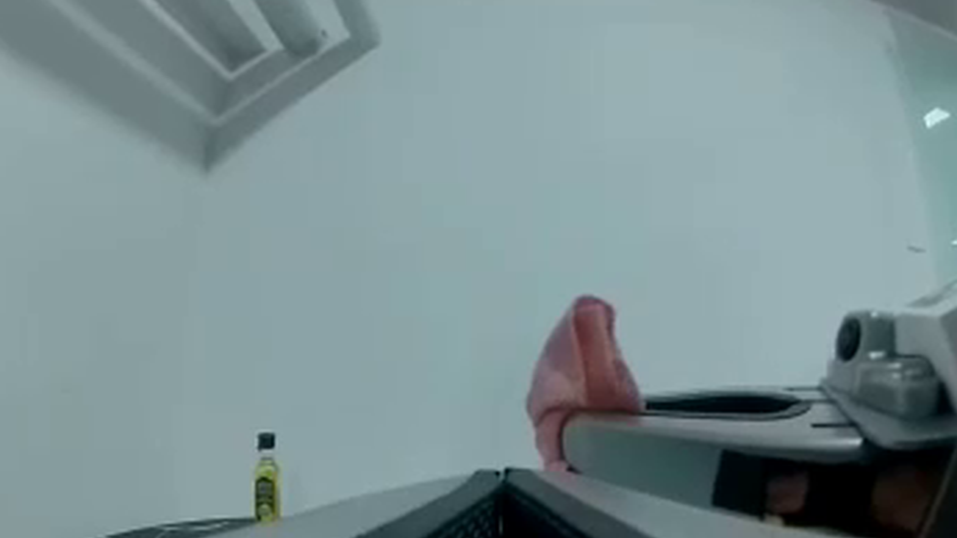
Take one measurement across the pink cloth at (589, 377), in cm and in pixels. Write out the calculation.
Physical size ≈ 4.2 cm
Edge pixels: (528, 397), (626, 366)
Size in pixels = √((626 − 528)² + (397 − 366)²) = 103 px
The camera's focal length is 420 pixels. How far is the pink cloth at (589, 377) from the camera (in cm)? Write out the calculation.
Depth = focal length × physical size / size in pixels = 420 × 4.2 / 103 = 17.1 cm
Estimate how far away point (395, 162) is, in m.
1.15
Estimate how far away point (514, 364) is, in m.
1.04
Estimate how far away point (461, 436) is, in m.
1.01
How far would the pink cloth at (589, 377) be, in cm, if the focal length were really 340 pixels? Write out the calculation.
Depth = focal length × physical size / size in pixels = 340 × 4.2 / 103 = 13.9 cm
